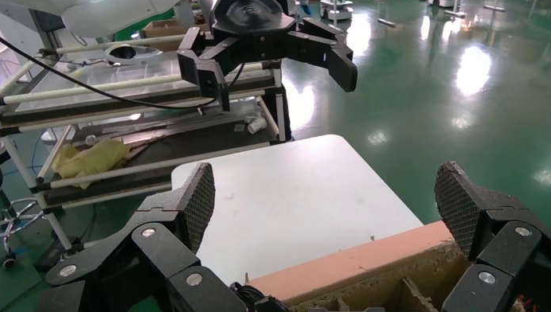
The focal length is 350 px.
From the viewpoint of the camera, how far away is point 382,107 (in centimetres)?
318.9

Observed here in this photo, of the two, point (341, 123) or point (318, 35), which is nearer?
point (318, 35)

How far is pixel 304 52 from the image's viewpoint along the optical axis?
0.317 meters

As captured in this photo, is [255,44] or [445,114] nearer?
[255,44]

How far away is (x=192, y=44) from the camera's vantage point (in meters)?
0.292

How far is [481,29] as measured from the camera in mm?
4959

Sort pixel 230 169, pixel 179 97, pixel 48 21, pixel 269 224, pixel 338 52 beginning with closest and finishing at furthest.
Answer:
pixel 338 52, pixel 269 224, pixel 230 169, pixel 179 97, pixel 48 21

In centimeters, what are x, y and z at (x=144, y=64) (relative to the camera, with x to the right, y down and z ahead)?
(-61.3, -43.0, 167.6)

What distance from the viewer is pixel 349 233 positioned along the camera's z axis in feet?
2.743

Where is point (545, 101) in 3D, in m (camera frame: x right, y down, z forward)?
(2.514, -0.509, 3.038)

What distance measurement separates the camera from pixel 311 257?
78.5 centimetres

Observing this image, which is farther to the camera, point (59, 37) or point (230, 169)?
point (59, 37)

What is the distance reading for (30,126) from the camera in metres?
1.416

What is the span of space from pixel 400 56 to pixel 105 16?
14.098 ft

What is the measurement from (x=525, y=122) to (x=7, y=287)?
3700 mm

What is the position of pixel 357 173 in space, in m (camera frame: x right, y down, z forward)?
(0.246, 0.051, 1.030)

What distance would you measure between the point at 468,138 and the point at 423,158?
0.503m

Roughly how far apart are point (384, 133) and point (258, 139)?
137.9 cm

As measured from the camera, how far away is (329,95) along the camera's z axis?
349.8cm

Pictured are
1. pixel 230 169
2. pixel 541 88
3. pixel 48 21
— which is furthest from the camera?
pixel 541 88

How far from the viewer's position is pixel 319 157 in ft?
3.651

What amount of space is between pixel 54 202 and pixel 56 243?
0.464 m

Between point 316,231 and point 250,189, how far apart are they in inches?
9.78
